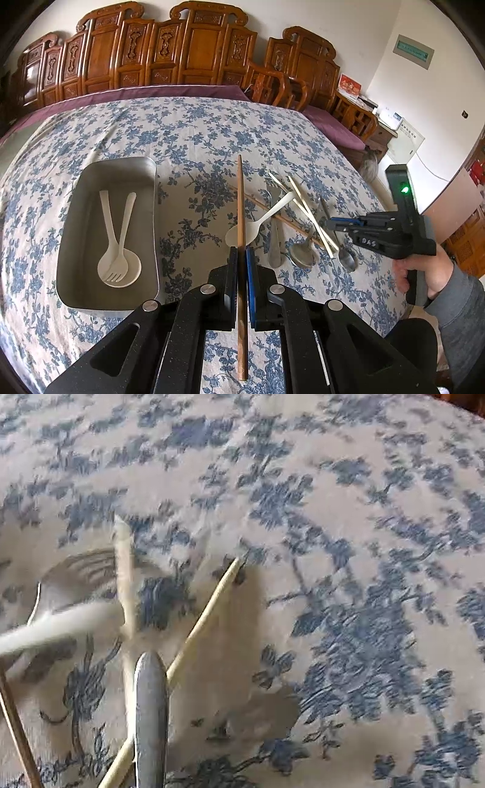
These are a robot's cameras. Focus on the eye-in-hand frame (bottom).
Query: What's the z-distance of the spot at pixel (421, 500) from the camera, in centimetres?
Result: 29 centimetres
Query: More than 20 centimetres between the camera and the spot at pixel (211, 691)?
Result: No
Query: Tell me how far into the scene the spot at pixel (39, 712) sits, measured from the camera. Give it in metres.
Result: 0.15 metres
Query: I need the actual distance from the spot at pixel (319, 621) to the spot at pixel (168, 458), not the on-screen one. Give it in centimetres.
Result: 16 centimetres
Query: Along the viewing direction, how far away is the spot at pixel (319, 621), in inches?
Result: 8 inches
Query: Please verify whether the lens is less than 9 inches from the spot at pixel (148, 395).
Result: No
